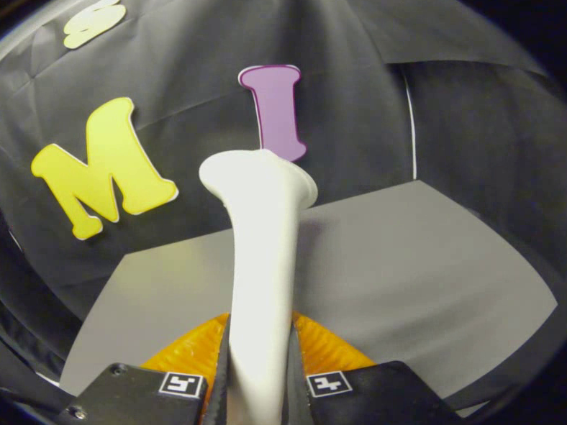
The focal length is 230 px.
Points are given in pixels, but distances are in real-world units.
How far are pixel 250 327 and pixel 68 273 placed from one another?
2.563 ft

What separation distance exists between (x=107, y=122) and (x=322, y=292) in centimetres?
54.8

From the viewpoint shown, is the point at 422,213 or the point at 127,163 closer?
the point at 422,213

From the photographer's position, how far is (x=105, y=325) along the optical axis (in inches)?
6.82

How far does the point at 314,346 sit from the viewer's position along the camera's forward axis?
9.6 centimetres

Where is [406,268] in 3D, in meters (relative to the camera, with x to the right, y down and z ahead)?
(0.102, 0.051, 0.165)

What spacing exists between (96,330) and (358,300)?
11.24 inches

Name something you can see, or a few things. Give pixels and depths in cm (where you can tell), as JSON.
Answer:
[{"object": "orange ribbed garment", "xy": [323, 349], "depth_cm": 9.3}, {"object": "white garment steamer", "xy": [260, 262]}, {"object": "grey table", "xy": [427, 284], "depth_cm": 14.4}]

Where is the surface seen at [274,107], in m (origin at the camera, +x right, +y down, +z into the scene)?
(-0.014, -0.258, 0.449)

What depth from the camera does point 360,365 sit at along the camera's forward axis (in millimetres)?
76

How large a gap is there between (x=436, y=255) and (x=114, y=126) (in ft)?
1.97

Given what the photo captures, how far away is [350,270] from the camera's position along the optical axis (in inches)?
7.31

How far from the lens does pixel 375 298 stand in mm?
149

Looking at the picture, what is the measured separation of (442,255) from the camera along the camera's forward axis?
164 millimetres

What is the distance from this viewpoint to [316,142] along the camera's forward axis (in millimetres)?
502

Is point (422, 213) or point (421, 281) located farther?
point (422, 213)

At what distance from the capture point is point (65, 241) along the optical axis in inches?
17.12

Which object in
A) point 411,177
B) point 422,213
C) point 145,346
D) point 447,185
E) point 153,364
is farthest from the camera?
point 411,177
